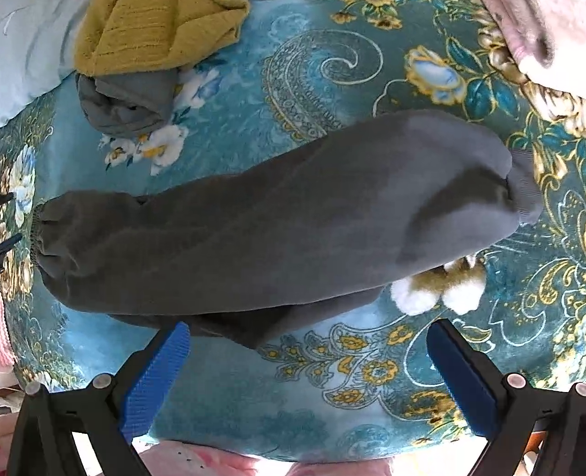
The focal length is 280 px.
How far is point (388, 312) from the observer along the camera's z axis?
0.915ft

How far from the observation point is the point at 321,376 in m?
0.296

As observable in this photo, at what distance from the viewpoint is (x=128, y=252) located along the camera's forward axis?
0.278m

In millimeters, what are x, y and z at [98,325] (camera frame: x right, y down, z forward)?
(-337, 149, 383)

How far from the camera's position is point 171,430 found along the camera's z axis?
34.8 centimetres

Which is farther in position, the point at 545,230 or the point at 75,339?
the point at 75,339

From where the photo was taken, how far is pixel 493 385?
0.196 ft

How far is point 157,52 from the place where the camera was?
270 mm

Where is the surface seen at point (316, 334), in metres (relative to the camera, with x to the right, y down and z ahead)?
(0.025, 0.106, 0.297)

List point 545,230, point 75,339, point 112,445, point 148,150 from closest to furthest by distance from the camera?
point 112,445 → point 545,230 → point 148,150 → point 75,339

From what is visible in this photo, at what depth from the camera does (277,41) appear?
304 mm

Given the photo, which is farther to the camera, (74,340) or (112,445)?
(74,340)

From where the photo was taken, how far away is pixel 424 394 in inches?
10.60

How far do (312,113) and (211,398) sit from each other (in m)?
0.385

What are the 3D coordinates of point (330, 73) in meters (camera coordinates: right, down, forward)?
(0.042, -0.194, 0.290)

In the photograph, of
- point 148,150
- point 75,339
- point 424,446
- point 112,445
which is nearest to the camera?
point 112,445

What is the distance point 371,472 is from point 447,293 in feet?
0.897

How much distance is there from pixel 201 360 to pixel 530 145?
19.57 inches

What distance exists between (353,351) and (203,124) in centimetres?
32.9

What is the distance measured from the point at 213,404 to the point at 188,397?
42 mm

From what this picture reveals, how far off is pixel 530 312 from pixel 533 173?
0.545 ft

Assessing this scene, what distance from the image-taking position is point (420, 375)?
271 mm
